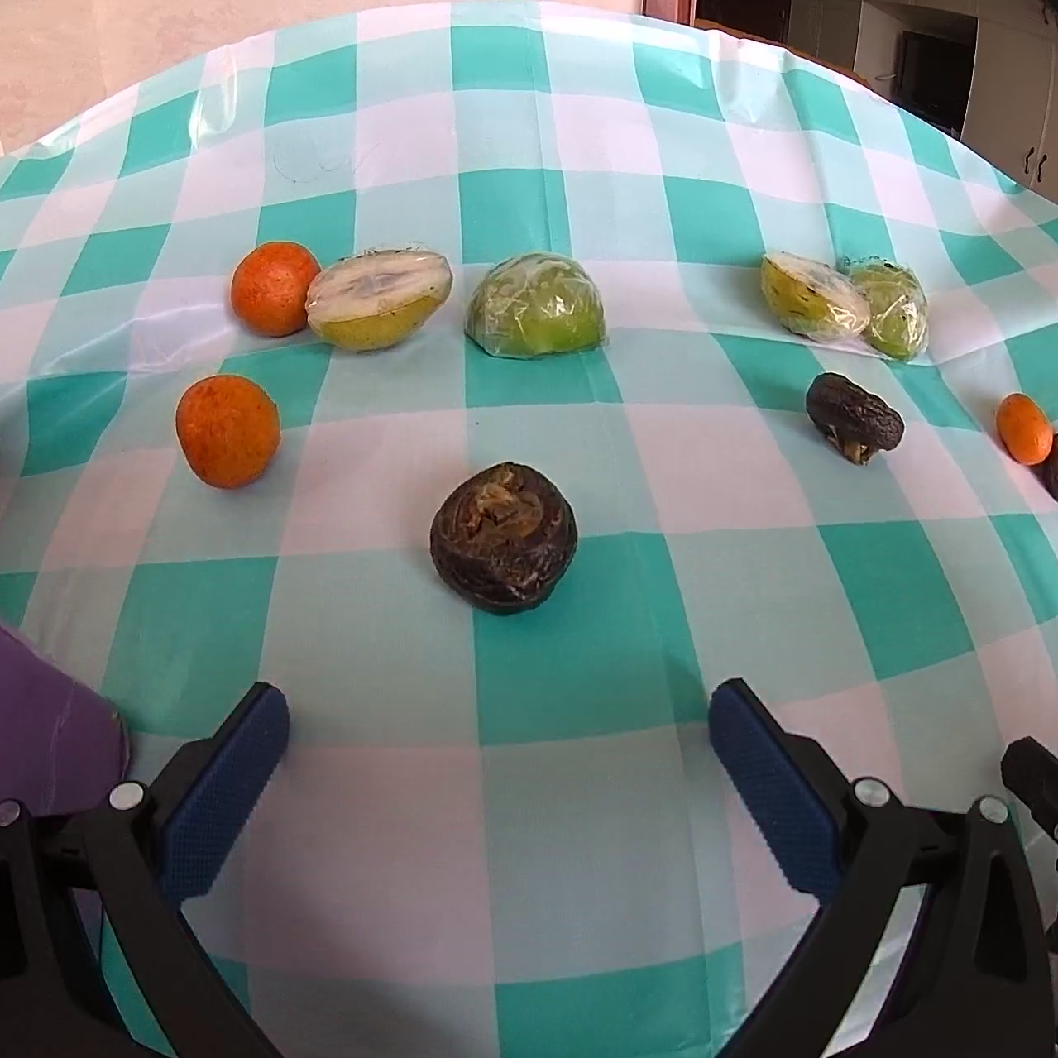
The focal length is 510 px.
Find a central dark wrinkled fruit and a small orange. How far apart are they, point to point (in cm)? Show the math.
Central dark wrinkled fruit: at (504, 535), depth: about 12.2 cm
Small orange: at (228, 427), depth: about 13.3 cm
Difference across the image: about 8.8 cm
Depth difference = 13.3 - 12.2 = 1.1 cm
Straight-line distance = sqrt(difference across the image^2 + depth difference^2) = sqrt(8.8^2 + 1.1^2) = 8.9 cm
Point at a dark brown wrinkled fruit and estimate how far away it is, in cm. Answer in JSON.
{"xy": [863, 427], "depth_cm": 14.6}
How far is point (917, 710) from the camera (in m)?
0.11
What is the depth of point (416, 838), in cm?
9.9
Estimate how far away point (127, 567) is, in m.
0.14
